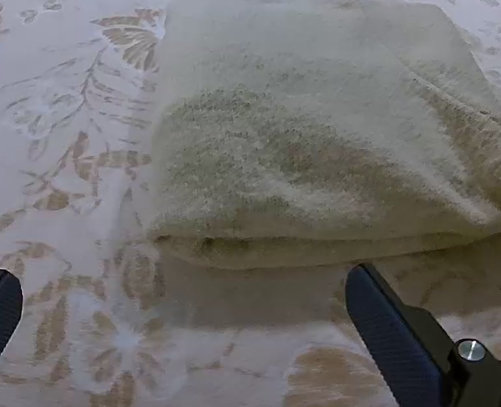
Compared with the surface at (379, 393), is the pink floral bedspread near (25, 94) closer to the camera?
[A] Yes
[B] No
B

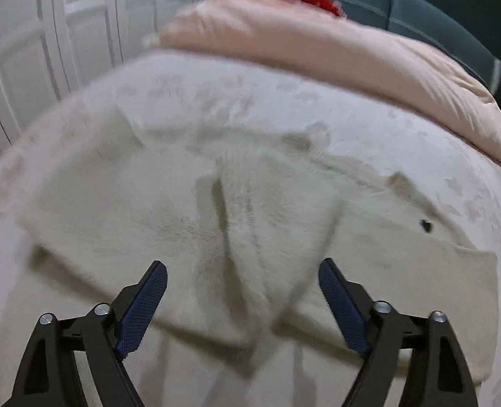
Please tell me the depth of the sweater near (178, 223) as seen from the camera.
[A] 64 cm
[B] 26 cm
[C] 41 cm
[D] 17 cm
D

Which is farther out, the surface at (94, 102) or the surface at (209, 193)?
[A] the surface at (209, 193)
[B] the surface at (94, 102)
B

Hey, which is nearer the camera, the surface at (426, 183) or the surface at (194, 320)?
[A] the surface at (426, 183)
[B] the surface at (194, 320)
B

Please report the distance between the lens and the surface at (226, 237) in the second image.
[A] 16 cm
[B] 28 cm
A

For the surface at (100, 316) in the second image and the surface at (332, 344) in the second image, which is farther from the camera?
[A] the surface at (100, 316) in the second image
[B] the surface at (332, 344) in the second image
B

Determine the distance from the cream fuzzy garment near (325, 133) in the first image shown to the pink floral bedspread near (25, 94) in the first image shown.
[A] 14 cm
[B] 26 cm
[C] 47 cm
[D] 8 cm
B

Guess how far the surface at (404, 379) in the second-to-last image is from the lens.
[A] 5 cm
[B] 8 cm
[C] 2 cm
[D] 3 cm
B

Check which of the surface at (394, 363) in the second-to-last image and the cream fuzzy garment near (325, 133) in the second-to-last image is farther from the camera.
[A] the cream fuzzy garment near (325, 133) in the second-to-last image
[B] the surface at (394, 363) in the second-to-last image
A

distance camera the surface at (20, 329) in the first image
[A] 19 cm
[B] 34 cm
A

